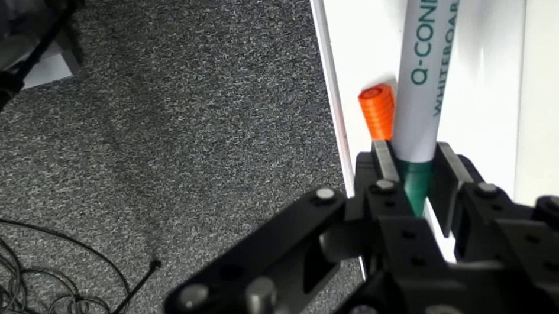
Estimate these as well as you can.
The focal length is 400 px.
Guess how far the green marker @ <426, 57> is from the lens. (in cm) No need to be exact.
Somewhere near 14 cm.

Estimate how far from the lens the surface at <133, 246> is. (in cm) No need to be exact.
Roughly 109 cm from the viewpoint.

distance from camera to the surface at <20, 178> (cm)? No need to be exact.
The depth is 96 cm.

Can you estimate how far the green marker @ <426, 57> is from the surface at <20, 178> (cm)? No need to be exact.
Straight line: 104 cm.

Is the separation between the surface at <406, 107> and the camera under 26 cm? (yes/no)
Yes.

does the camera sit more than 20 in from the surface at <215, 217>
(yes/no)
Yes.

